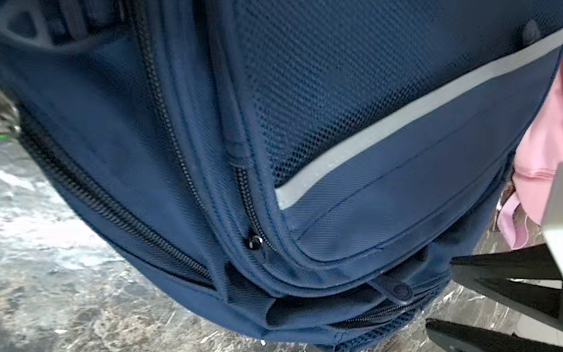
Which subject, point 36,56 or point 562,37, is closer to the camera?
point 36,56

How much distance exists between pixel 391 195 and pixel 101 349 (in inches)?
5.91

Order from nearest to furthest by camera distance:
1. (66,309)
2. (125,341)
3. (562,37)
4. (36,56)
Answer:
(36,56) → (66,309) → (125,341) → (562,37)

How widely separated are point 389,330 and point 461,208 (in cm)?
8.5

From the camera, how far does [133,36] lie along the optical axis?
119 mm

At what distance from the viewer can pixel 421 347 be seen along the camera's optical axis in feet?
1.383

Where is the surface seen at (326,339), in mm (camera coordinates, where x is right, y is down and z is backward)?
(26, 83, -219)

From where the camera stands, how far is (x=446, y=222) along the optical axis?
240mm

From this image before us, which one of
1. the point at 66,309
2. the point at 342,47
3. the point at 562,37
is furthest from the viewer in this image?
the point at 562,37

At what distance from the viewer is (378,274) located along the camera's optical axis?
0.222 metres

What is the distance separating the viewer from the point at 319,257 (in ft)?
0.586

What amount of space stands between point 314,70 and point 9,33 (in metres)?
0.085

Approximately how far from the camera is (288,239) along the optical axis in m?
0.161

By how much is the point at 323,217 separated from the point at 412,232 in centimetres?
7.0

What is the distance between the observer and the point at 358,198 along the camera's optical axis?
185 mm

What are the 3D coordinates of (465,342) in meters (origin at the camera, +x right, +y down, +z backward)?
(0.089, 0.075, -0.184)

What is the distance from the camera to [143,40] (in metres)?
0.117

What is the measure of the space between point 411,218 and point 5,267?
0.565ft

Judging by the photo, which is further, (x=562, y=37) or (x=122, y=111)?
(x=562, y=37)

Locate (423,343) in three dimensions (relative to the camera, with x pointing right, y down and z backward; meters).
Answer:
(0.155, 0.169, -0.418)

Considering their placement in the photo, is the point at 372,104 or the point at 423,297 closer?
the point at 372,104

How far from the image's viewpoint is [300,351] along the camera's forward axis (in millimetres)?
292

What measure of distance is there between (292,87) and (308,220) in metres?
0.051
